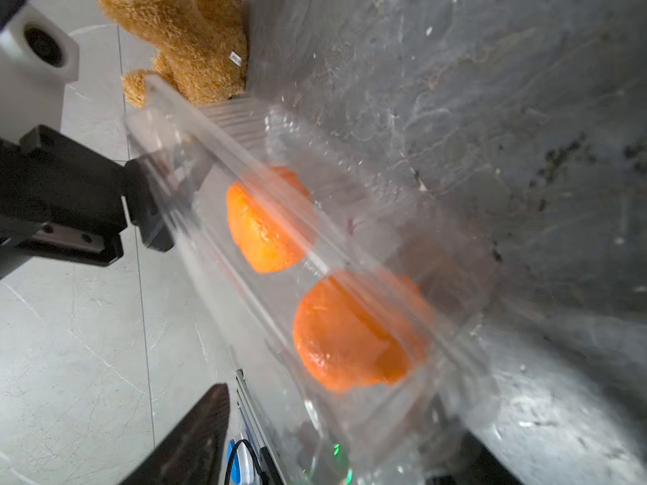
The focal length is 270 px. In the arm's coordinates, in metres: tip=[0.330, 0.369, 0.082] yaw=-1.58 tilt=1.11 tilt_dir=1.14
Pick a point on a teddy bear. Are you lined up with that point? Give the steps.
Teddy bear: pixel (194, 31)
Spot straight below the gripper: (452, 352)
Error right in the picture ≈ -0.285 m
Error up in the picture ≈ 0.256 m
Picture right, in the arm's axes = (cos(yaw), sin(yaw)) = (cos(-1.58), sin(-1.58)) = (-0.009, -1.000)
Picture up, in the arm's axes = (-sin(yaw), cos(yaw)) = (1.000, -0.009)
Move = error right × picture right + error up × picture up = -0.285 × (-0.009, -1.000) + 0.256 × (1.000, -0.009) = (0.259, 0.283) m
New position = tip + move = (0.330, 0.369) + (0.259, 0.283) = (0.589, 0.652) m
Distance to move = √(0.259² + 0.283²) = 0.384 m
Lined up (within 0.02 m)? 0.384 ≥ 0.02, so no
